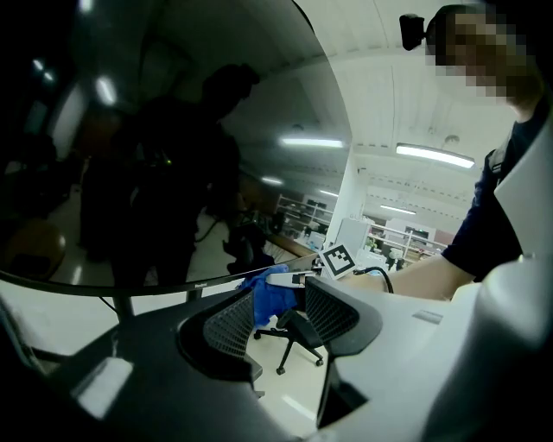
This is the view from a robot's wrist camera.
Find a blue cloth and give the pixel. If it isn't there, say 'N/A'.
(263, 298)

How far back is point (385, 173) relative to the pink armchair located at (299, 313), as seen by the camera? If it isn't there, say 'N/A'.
N/A

